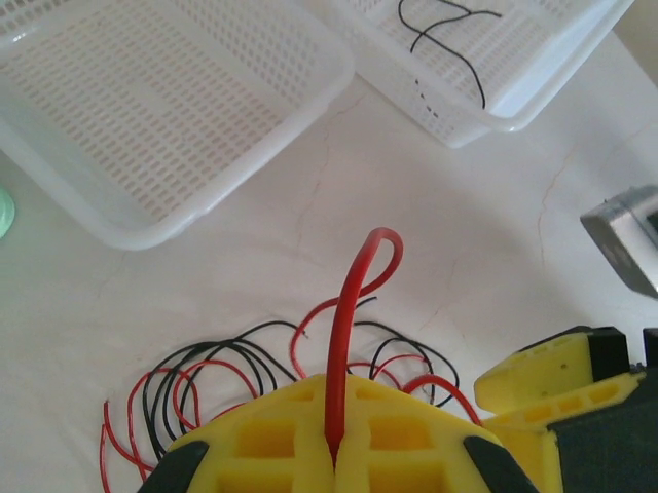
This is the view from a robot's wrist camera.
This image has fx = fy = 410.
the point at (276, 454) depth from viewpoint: 7.2 cm
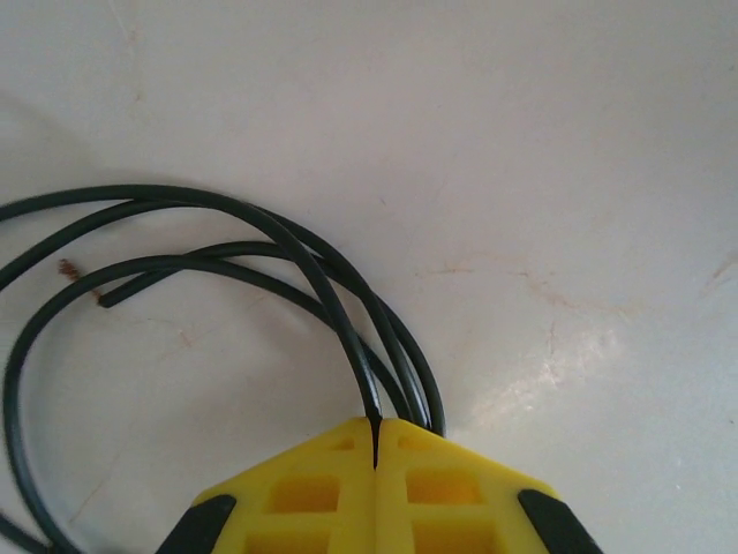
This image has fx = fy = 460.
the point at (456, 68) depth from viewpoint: 9.8 cm
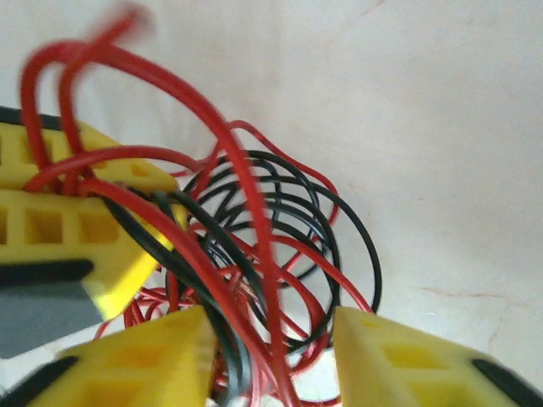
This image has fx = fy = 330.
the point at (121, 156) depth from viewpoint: 8.8 cm
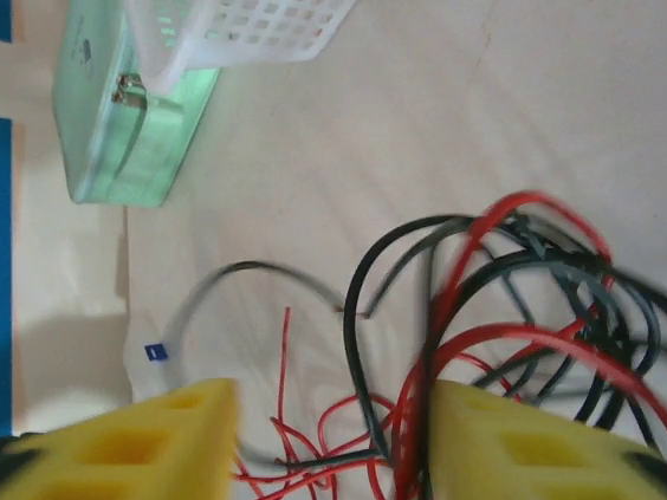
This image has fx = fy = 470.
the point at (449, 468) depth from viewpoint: 8.6 cm
